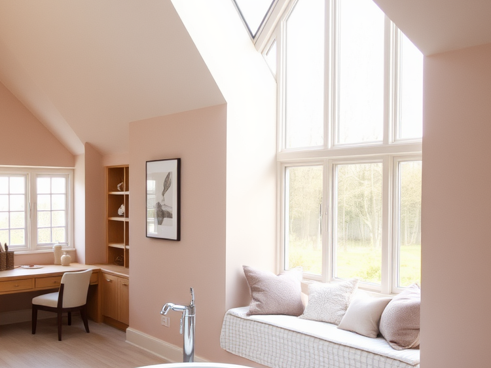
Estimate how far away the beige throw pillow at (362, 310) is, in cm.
335.0
